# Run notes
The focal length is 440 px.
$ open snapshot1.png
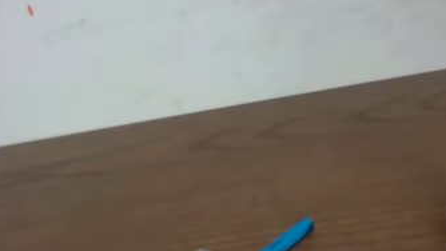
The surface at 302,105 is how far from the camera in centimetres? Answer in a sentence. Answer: By my estimate, the surface at 302,105 is 58.5 cm from the camera.
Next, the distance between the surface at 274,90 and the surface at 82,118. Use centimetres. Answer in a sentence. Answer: The distance of the surface at 274,90 from the surface at 82,118 is about 26.4 cm.
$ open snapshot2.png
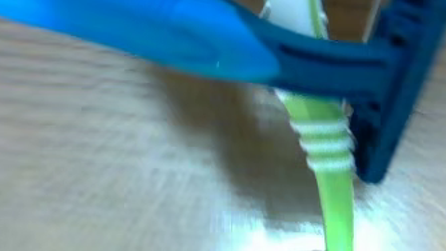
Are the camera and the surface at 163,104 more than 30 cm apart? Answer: No.
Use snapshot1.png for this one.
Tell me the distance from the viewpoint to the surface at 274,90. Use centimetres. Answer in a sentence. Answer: The surface at 274,90 sits 61.7 cm from the camera.
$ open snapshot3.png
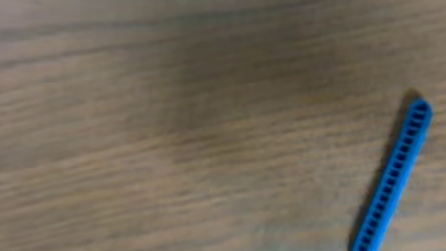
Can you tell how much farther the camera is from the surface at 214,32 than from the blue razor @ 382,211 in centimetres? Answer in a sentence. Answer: Depth-wise, the surface at 214,32 exceeds the blue razor @ 382,211 by 3.8 cm.
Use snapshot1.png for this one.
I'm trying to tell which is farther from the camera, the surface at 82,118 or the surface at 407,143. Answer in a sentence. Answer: Of the pair the surface at 82,118 and the surface at 407,143, the one farther out is the surface at 82,118.
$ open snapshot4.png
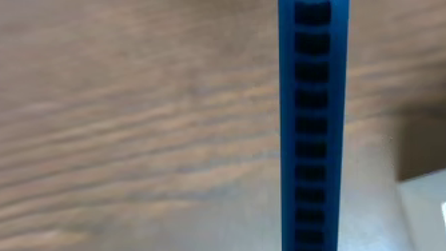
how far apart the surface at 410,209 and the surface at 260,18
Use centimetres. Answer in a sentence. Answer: The estimated distance from the surface at 260,18 to the surface at 410,209 is 15.9 cm.
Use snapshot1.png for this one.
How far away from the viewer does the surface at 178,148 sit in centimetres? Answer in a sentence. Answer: The surface at 178,148 sits 54.2 cm from the camera.
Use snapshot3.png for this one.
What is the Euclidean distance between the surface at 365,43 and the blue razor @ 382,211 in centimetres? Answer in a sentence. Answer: Going straight from the surface at 365,43 to the blue razor @ 382,211 covers 8.9 cm.
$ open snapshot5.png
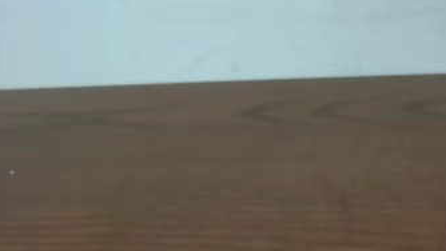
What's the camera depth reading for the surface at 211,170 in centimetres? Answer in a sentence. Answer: The depth of the surface at 211,170 is 44.1 cm.
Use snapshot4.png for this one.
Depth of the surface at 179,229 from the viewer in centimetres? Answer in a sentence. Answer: The range from the camera to the surface at 179,229 is 29.7 cm.
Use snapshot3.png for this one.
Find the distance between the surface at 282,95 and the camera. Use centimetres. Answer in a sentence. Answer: The surface at 282,95 lies at roughly 23.0 cm from the camera.
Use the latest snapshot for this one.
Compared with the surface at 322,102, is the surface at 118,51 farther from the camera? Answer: Yes.
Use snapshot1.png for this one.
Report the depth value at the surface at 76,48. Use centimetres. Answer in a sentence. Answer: From the lens, the surface at 76,48 is about 58.9 cm away.
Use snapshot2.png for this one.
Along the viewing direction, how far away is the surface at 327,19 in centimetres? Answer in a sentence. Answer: The distance between the camera and the surface at 327,19 comes out to 9.3 cm.
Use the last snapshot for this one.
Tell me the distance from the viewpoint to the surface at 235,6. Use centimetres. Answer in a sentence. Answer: Relative to the camera, the surface at 235,6 sits at a depth of 57.2 cm.
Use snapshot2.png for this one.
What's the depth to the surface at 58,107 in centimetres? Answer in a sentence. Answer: The surface at 58,107 has a depth from the camera of 11.2 cm.
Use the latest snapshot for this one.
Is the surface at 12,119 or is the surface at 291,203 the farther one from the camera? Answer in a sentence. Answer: Of the surface at 12,119 and the surface at 291,203, the more distant from the viewpoint is the surface at 12,119.
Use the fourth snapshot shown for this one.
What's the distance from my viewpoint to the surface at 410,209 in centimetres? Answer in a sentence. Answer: The depth of the surface at 410,209 is 26.1 cm.
